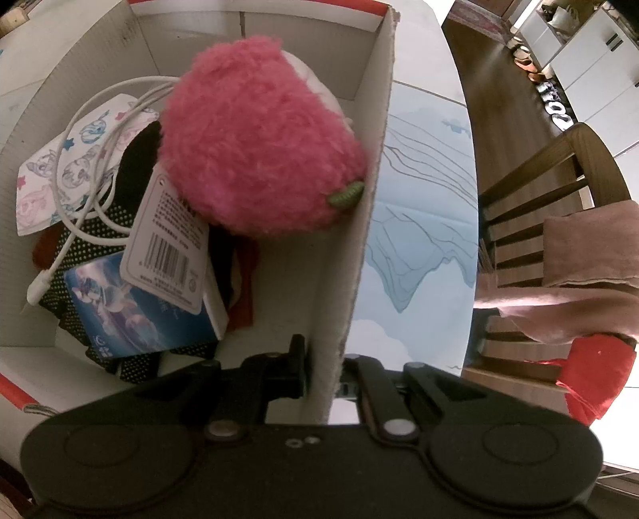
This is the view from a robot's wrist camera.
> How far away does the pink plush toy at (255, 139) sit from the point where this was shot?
The depth of the pink plush toy at (255, 139) is 8.8 cm.
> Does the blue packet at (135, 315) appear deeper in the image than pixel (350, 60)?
No
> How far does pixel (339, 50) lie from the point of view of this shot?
Measured from the camera, pixel (339, 50) is 16.8 cm away.
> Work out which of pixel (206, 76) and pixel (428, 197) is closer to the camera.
Of pixel (206, 76) and pixel (428, 197), nearest the camera position is pixel (206, 76).
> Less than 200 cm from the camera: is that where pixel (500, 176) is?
Yes
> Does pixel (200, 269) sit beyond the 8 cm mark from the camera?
Yes
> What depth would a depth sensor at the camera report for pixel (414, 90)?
The distance between the lens and pixel (414, 90) is 24.8 cm.
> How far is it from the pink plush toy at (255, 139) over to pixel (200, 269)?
The estimated distance from pixel (200, 269) to the pink plush toy at (255, 139) is 5.8 cm.
